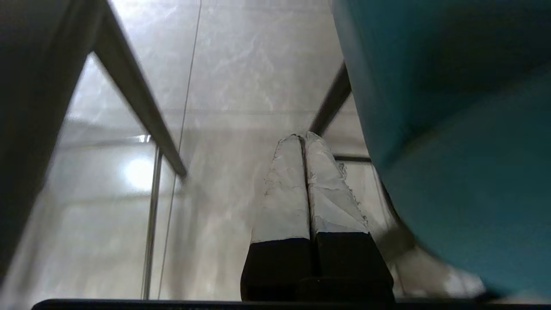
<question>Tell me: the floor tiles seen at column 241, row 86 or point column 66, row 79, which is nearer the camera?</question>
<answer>Point column 66, row 79.</answer>
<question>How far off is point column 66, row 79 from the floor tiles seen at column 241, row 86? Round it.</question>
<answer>81 cm.</answer>
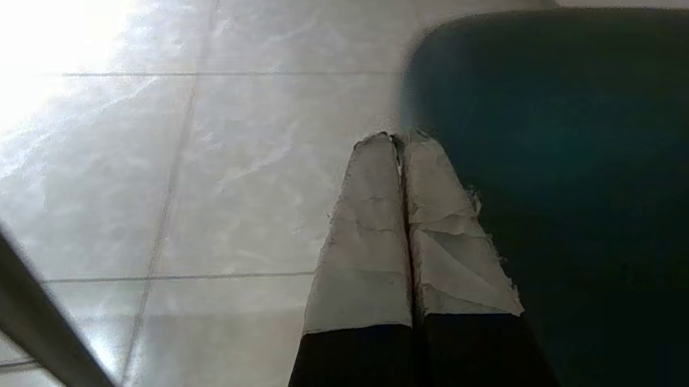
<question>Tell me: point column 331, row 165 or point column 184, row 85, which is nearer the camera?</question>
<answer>Point column 331, row 165.</answer>
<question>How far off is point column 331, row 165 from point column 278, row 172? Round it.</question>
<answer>12 cm.</answer>
